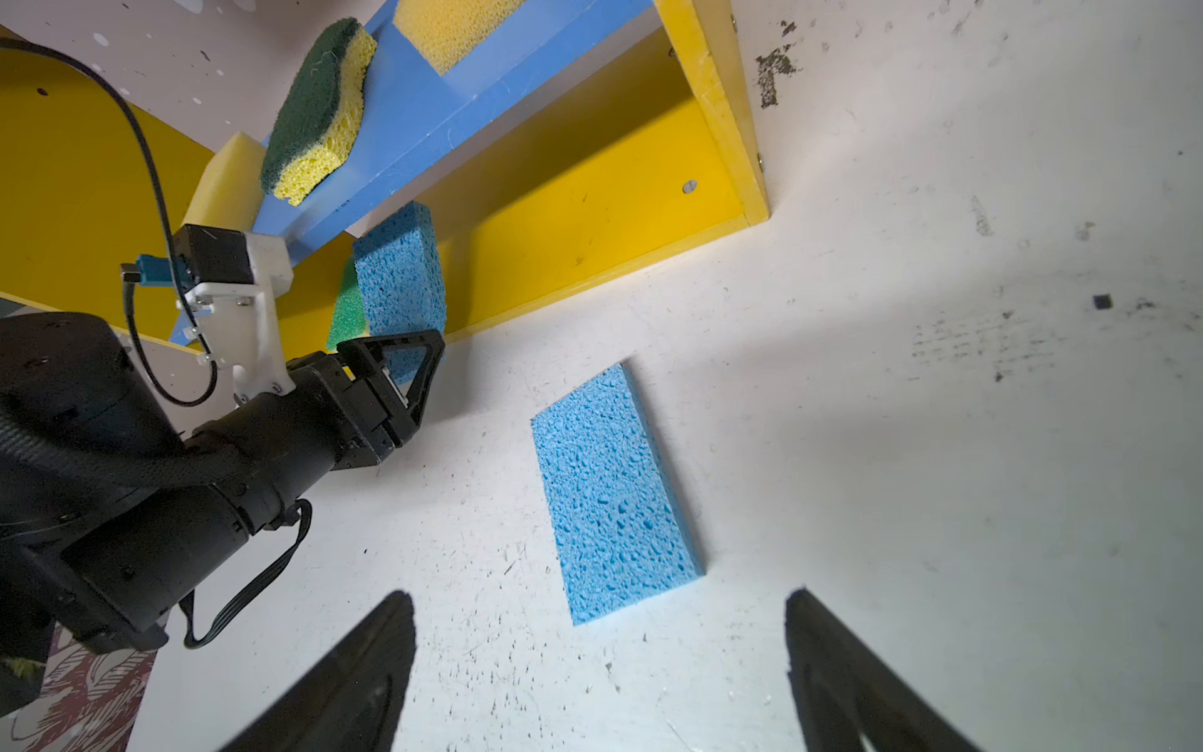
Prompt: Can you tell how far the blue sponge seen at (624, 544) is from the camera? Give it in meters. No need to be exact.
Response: 0.22

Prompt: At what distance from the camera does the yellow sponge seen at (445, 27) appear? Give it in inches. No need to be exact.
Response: 7

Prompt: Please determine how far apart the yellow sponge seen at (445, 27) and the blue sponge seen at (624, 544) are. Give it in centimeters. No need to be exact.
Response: 24

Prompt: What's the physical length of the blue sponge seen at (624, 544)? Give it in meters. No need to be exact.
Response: 0.12

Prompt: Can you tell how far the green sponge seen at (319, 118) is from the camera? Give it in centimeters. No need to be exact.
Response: 24

